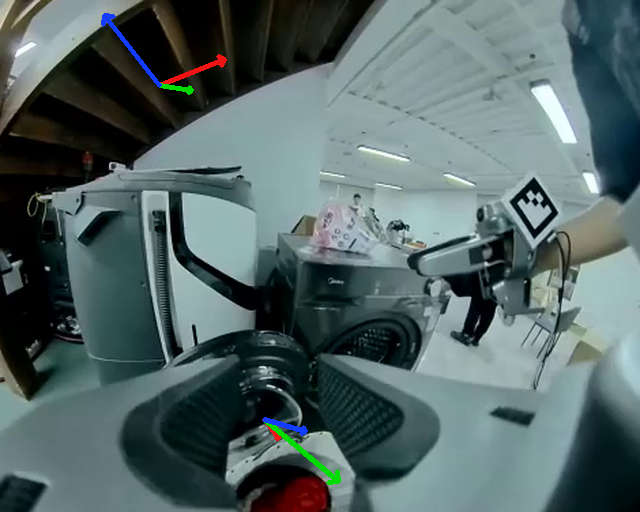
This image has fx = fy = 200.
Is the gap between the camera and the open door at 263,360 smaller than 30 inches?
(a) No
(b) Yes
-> b
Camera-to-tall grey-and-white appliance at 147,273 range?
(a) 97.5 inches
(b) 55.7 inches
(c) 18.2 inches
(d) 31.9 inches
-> c
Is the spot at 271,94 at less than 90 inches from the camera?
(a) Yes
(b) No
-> a
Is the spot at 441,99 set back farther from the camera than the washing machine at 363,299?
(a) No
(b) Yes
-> b
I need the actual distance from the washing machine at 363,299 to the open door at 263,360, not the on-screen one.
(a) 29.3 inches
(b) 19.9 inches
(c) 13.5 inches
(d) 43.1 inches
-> c
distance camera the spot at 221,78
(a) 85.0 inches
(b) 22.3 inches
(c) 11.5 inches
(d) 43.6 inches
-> d
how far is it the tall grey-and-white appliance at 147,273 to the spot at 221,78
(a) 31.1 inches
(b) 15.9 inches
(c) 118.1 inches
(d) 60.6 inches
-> d
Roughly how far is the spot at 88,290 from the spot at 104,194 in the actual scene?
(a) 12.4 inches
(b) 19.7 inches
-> a
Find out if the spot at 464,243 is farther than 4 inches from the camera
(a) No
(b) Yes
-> b
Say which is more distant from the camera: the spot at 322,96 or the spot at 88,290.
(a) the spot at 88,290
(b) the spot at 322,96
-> b
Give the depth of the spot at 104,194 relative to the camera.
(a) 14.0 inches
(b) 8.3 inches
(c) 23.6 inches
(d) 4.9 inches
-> a
